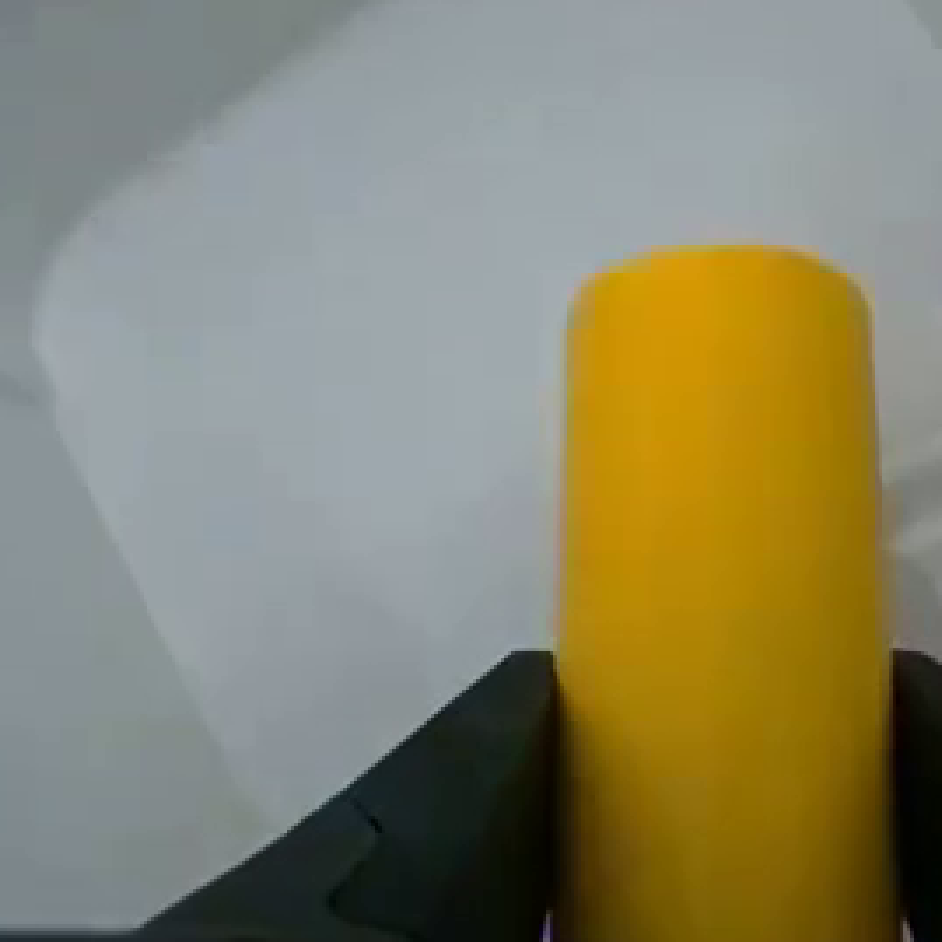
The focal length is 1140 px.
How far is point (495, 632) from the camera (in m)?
0.14
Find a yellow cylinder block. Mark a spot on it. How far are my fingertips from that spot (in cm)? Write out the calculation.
Where the fingertips would meet: pixel (709, 720), depth ≈ 11.0 cm
Yellow cylinder block: pixel (723, 639), depth ≈ 9.0 cm
Ahead = object depth - fingertip depth = 9.0 - 11.0 = -2.0 cm
Right of the fingertips ≈ -0.1 cm
Down from the fingertips ≈ -1.0 cm
Straight-line distance = √(ahead² + right² + down²) = √((-2.0)² + (-0.1)² + (-1.0)²) = 2.2 cm
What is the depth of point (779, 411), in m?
0.10
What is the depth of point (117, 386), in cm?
15.8
